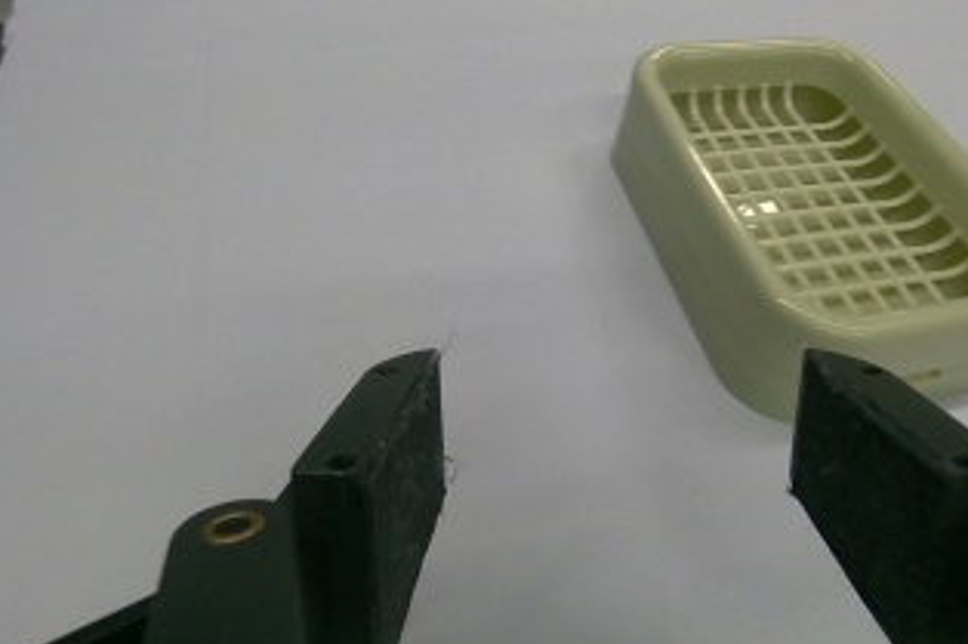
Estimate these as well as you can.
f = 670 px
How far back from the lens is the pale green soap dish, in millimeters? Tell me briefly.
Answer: 191 millimeters from the camera.
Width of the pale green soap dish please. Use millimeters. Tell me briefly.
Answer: The pale green soap dish: about 130 millimeters.
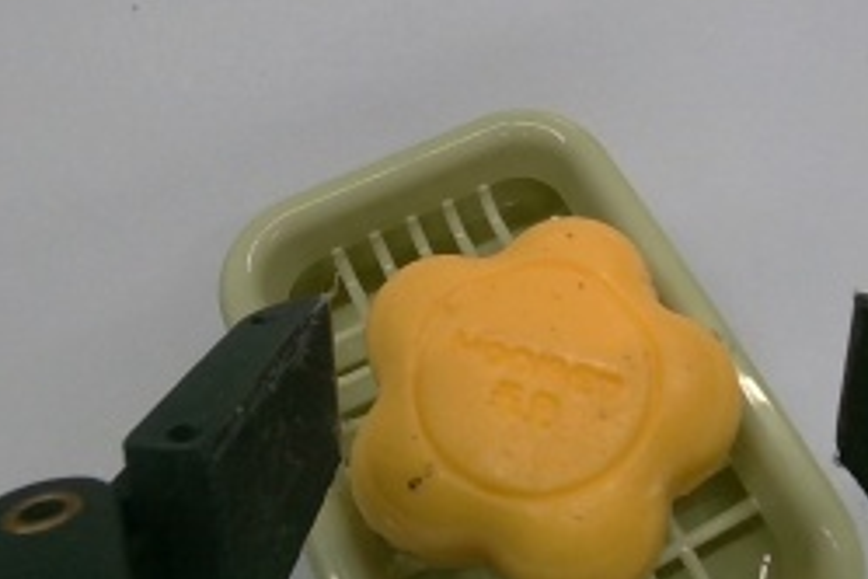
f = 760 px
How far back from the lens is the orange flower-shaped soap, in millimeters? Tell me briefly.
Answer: 116 millimeters from the camera.
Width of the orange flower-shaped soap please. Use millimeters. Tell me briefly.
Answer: The orange flower-shaped soap: about 62 millimeters.
